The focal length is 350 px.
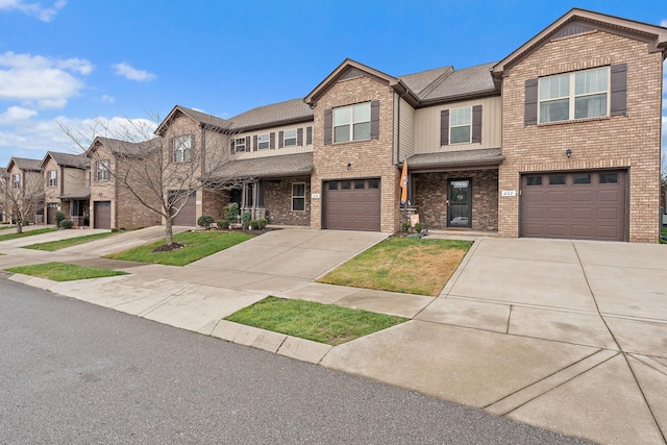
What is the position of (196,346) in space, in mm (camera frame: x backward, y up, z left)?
(-4863, -1713, 1893)

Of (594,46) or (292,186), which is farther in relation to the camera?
(292,186)

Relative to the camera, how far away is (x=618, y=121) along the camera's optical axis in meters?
11.2

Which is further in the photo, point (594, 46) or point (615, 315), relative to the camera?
point (594, 46)

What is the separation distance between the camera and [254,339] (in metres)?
5.02

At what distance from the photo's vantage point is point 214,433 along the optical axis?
2863 mm

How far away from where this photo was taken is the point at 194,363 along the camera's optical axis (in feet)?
14.1

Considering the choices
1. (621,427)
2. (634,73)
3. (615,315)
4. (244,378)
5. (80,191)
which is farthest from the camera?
(80,191)

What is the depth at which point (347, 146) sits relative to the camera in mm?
15758

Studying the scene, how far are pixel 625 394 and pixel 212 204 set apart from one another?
21115 millimetres

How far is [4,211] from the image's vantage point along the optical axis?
109 ft

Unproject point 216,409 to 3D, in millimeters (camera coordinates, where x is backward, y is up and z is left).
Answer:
(-3230, -1712, 1076)

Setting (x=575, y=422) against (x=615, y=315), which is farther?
(x=615, y=315)

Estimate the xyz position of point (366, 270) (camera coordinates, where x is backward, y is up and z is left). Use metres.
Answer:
(-9.62, -1.31, -0.90)

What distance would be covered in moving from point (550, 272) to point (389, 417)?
713 centimetres

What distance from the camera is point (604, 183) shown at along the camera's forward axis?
11594mm

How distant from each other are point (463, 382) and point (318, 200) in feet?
43.5

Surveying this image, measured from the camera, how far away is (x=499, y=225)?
13.0 m

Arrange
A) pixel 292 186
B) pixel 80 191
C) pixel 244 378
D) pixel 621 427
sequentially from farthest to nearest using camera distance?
pixel 80 191, pixel 292 186, pixel 244 378, pixel 621 427

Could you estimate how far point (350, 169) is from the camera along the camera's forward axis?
614 inches

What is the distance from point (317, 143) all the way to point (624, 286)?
496 inches

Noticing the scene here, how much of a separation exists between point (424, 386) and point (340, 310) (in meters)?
2.63

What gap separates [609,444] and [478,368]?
4.43 feet
